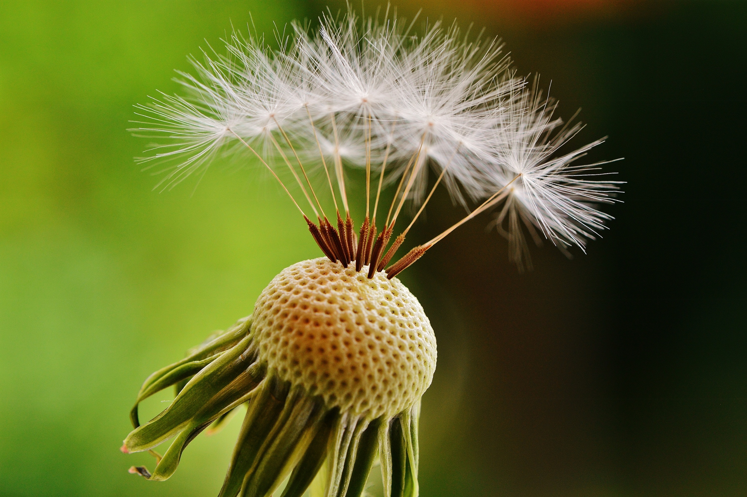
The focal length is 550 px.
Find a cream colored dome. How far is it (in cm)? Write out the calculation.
Position in the image: (346, 336)
Opposite edges: (261, 294), (431, 378)
Apparent size = sqrt((431 - 261)**2 + (378 - 294)**2) = 190 px
Physical size ~ 1.1 cm
Distance from the camera = focal length * physical size / apparent size = 550 * 1.1 / 190 = 3.2 cm
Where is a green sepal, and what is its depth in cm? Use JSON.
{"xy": [202, 397], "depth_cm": 3.2}
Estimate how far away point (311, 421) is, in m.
0.031
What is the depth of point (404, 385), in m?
0.032
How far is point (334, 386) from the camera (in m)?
0.030
